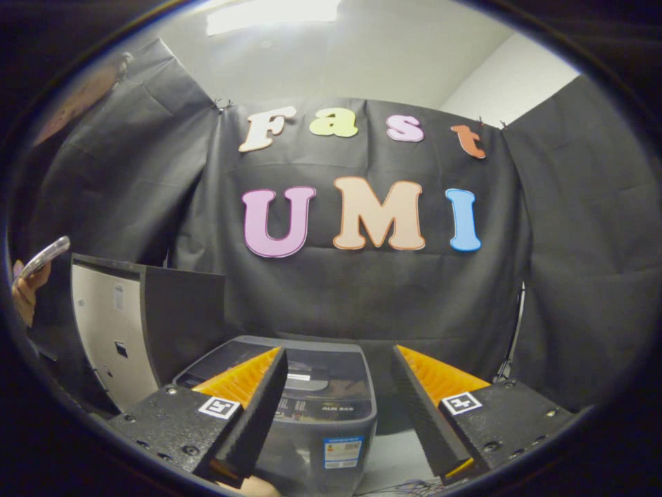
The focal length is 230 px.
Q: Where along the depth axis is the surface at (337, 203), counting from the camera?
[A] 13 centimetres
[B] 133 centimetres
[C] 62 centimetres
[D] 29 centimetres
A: [C] 62 centimetres
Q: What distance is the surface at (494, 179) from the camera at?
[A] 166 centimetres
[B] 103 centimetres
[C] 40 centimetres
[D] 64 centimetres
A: [D] 64 centimetres
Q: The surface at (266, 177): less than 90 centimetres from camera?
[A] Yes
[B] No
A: [A] Yes
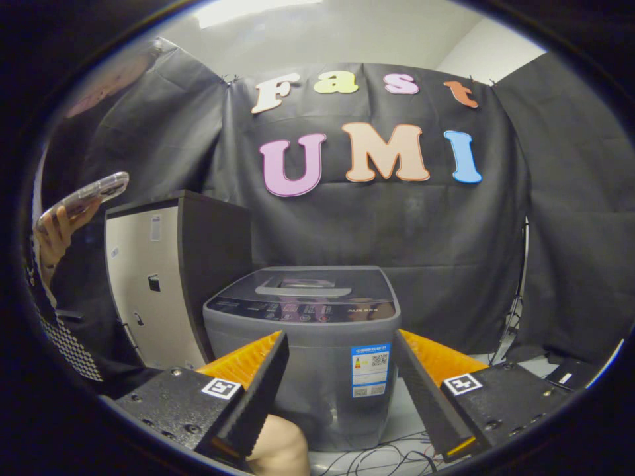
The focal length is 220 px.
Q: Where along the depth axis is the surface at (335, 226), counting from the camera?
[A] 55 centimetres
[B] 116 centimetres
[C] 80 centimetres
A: [C] 80 centimetres
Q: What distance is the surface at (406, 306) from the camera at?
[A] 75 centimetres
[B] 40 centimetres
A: [A] 75 centimetres
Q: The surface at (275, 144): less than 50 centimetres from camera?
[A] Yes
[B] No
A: [B] No
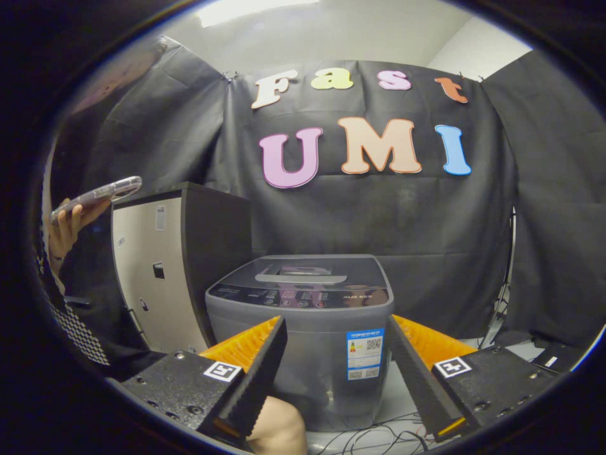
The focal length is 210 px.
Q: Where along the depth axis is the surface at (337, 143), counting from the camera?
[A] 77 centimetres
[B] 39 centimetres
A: [A] 77 centimetres
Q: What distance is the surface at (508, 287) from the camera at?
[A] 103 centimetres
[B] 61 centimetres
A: [B] 61 centimetres
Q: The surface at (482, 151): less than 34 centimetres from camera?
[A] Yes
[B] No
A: [B] No
